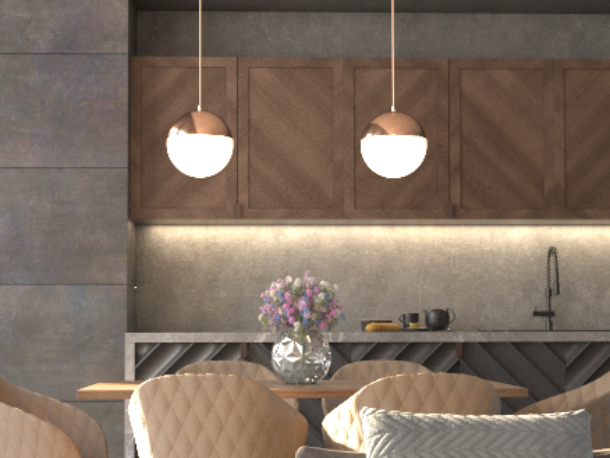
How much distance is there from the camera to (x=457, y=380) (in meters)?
3.58

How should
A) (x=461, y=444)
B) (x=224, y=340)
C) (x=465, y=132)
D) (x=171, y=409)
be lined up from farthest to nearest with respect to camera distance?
(x=465, y=132) → (x=224, y=340) → (x=171, y=409) → (x=461, y=444)

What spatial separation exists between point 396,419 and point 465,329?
4192mm

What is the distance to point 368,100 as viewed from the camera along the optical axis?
6604mm

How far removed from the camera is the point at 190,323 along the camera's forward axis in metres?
6.80

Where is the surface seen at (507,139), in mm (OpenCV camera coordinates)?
(1085, -475, 6622)

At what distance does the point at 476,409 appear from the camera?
142 inches

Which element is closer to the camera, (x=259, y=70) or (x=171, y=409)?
(x=171, y=409)

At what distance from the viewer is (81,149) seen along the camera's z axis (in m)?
6.37

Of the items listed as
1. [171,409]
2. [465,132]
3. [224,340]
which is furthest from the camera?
[465,132]

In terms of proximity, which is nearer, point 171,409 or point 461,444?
point 461,444

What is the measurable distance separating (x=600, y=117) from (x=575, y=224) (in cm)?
64

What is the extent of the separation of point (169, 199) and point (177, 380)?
10.00 feet

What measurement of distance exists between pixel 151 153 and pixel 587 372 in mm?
2541

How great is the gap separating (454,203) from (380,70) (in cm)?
82

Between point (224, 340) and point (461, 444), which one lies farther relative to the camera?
point (224, 340)

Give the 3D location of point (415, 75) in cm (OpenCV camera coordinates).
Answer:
(59, -82, 663)

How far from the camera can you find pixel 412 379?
11.7 ft

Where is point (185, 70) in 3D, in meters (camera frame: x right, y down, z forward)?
(-0.63, -0.84, 6.57)

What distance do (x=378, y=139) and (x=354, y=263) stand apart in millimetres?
2550

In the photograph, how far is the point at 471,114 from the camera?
6.62 m

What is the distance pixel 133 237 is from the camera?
6.64 meters

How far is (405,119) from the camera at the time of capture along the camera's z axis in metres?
4.40
